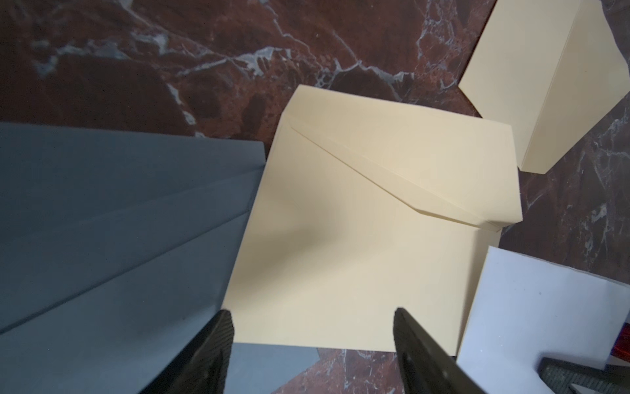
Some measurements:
How far and in which direction is the cream envelope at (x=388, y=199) from the gripper's fingertips? Give it as x, y, z in cm using camera axes x right, y down, z forward.
(4.9, -4.8, 4.9)

